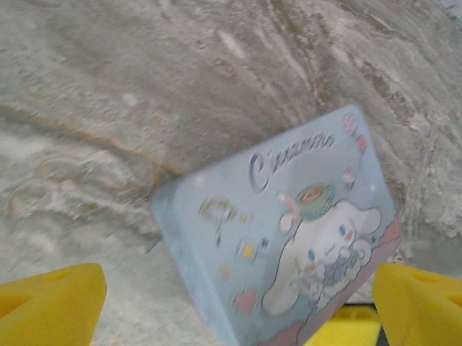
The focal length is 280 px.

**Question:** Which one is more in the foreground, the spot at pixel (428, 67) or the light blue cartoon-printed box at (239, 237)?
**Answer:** light blue cartoon-printed box at (239, 237)

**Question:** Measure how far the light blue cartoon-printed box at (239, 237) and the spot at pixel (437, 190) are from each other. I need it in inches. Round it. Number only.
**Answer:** 16

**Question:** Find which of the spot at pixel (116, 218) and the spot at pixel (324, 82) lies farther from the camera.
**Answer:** spot at pixel (324, 82)

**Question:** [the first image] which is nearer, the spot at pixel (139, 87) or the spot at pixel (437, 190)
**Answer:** spot at pixel (139, 87)

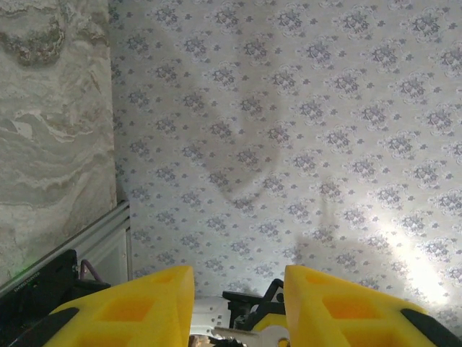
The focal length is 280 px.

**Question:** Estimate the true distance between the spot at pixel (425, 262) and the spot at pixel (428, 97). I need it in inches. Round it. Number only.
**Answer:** 15

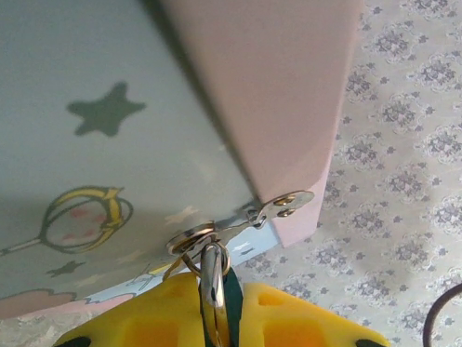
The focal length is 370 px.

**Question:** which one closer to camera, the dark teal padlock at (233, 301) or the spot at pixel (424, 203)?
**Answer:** dark teal padlock at (233, 301)

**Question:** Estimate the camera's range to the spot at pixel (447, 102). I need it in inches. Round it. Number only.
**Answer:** 23

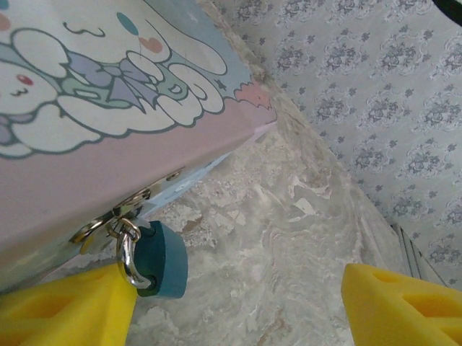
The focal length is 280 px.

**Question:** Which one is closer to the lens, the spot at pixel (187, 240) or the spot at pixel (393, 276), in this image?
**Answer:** spot at pixel (393, 276)

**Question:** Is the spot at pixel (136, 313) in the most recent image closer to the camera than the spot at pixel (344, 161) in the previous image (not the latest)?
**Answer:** yes

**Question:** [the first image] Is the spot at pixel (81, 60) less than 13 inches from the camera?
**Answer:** yes

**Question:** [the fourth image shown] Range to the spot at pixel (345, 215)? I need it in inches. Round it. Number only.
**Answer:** 14

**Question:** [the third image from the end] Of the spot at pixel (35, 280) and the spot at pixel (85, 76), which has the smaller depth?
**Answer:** spot at pixel (35, 280)

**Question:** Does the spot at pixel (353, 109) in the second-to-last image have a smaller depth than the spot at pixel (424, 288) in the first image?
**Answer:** no

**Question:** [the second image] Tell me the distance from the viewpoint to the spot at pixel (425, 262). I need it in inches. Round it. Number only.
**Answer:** 26

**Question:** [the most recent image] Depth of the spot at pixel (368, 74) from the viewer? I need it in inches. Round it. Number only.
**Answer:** 19

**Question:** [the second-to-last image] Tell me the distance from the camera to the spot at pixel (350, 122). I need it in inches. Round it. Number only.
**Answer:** 24

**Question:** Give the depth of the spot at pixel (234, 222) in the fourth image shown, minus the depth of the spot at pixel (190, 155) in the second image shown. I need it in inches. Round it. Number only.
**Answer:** -19

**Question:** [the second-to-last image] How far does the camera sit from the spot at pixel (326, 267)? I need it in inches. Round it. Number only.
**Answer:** 25

